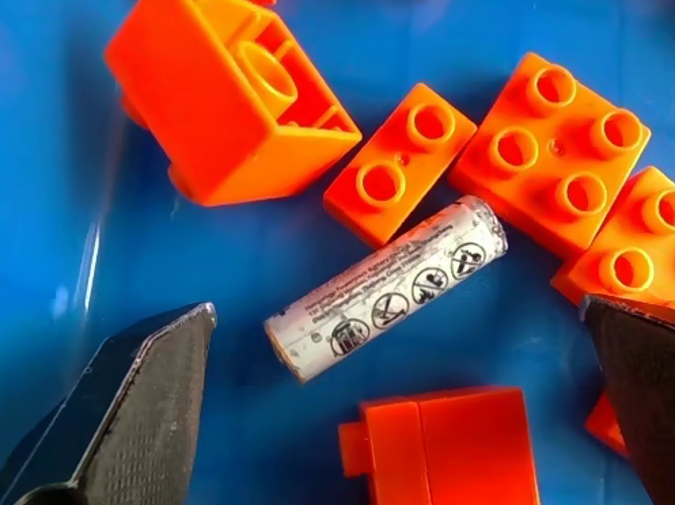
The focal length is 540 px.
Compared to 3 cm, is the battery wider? no
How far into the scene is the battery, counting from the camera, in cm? about 10.2 cm
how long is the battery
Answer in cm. about 5.0 cm
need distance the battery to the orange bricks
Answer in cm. about 4.6 cm
